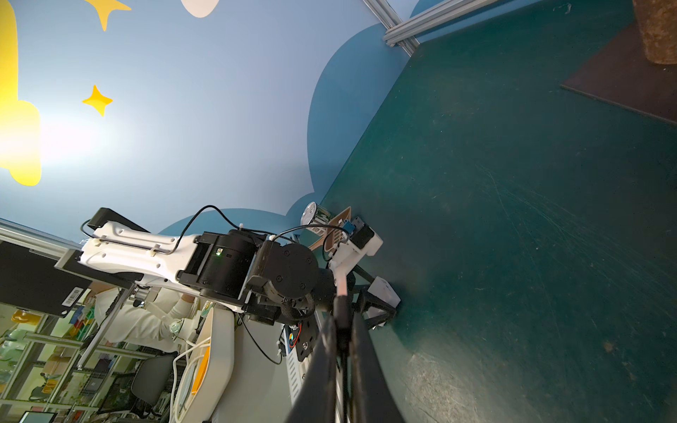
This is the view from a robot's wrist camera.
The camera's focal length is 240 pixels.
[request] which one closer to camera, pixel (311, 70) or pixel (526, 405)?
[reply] pixel (526, 405)
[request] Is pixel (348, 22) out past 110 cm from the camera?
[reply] nope
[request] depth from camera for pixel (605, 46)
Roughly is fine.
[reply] 31 cm
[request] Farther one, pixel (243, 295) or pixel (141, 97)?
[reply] pixel (141, 97)
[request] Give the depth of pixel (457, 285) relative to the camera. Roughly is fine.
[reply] 32 cm
